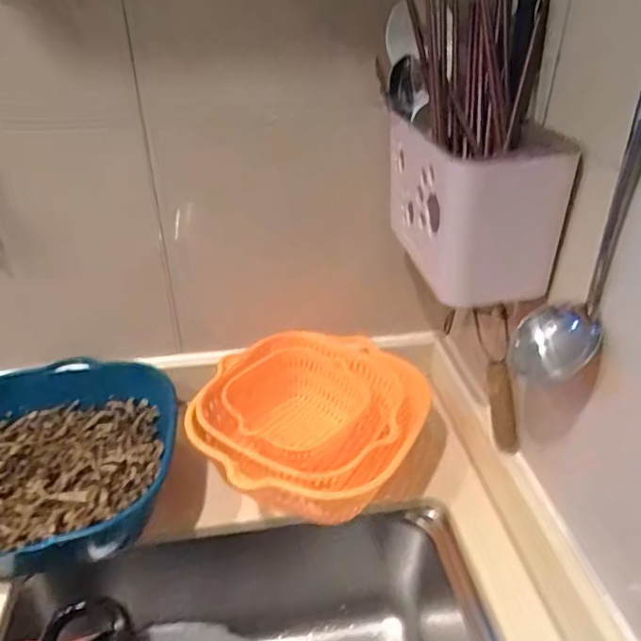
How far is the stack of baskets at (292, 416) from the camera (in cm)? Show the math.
Edge pixels: (220, 361), (399, 467)
Actual span ~ 22.5 cm
Span in pixels = sqrt((399 - 220)**2 + (467 - 361)**2) = 208 px
Focal length ~ 540 px
Distance from the camera = focal length * actual span / span in pixels = 540 * 22.5 / 208 = 58.4 cm
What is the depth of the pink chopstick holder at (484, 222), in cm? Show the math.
Edge pixels: (531, 123), (531, 300)
Actual span ~ 15.5 cm
Span in pixels = 300 - 123 = 177 px
Distance from the camera = focal length * actual span / span in pixels = 540 * 15.5 / 177 = 47.3 cm
